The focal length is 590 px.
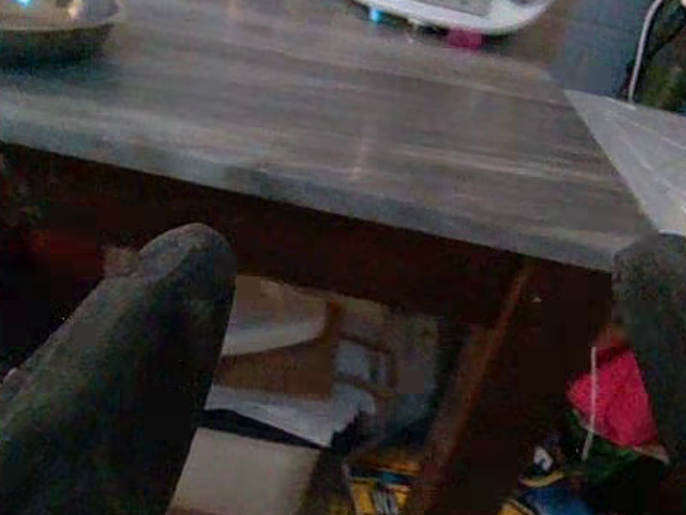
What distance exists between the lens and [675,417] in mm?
82

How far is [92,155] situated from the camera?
0.32m

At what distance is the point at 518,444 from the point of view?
0.42m

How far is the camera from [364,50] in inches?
21.74

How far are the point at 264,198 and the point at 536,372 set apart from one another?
207mm

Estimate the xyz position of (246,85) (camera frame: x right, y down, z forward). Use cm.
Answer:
(-6.8, -12.1, 41.2)

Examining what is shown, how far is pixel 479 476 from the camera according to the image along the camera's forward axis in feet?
1.45

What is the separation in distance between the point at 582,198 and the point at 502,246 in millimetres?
76

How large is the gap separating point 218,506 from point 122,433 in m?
0.89

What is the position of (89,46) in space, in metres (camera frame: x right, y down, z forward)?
(-0.158, -0.133, 0.369)

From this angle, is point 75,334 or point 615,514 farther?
point 615,514

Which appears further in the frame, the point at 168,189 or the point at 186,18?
the point at 186,18

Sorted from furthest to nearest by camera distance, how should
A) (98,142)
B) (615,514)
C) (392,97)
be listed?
(615,514)
(392,97)
(98,142)

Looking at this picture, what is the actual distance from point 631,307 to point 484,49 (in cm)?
61.6

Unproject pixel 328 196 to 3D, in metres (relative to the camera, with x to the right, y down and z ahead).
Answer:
(-0.008, -0.034, 0.321)

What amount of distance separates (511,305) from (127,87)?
27.2cm

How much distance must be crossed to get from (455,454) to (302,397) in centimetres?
38.7

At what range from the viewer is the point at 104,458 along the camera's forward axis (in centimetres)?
6.5

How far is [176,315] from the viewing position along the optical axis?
0.08 m

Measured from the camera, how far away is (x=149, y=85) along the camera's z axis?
0.38 m

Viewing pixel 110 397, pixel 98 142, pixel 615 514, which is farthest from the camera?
pixel 615 514

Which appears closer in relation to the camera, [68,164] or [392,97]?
[68,164]

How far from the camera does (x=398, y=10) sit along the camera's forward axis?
0.63m
